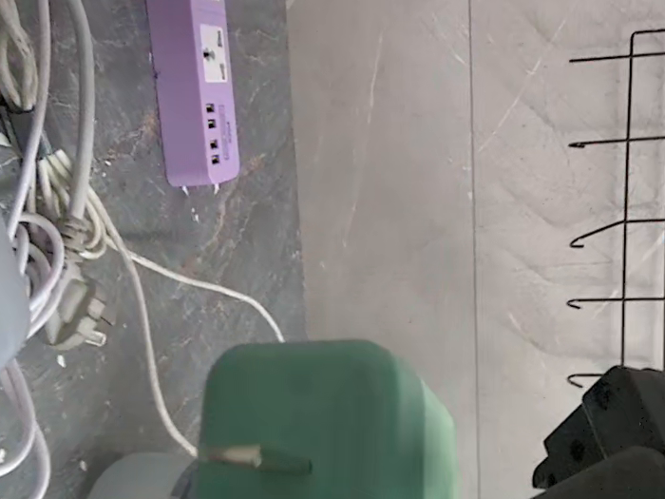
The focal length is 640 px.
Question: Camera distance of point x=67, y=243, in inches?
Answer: About 11.4in

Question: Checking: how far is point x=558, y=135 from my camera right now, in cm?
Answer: About 64.4cm

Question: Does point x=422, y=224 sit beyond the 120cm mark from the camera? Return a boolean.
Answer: False

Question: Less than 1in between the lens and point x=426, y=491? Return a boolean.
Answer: False

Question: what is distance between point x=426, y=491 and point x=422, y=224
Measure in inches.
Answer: About 24.4in

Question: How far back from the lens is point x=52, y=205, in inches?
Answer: About 12.0in

